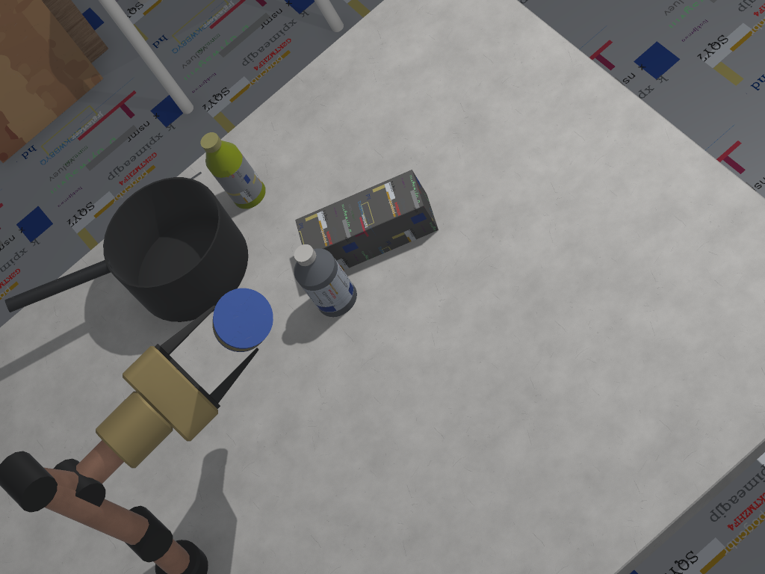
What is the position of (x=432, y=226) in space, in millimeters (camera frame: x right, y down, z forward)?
(76, -93, 2891)

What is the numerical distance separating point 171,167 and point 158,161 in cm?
4.1

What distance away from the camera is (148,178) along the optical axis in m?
4.163

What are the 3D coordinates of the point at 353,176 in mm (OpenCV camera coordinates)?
(-46, -175, 3014)

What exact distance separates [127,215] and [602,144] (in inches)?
29.83

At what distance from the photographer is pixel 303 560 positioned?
106.11 inches

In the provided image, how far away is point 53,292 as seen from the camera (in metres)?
2.946

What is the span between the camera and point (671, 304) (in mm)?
2696

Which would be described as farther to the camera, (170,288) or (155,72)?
(155,72)

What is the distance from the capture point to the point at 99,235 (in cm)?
412.9

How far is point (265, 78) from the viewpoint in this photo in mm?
4191

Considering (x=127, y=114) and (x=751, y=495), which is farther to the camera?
(x=127, y=114)

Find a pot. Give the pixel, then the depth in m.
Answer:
(164, 252), 3.066 m

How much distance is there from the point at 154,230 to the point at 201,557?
602 mm

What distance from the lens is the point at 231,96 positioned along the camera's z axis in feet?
13.776

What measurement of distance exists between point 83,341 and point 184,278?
25.2cm

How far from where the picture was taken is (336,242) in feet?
9.410

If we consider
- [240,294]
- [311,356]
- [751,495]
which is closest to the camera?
[240,294]
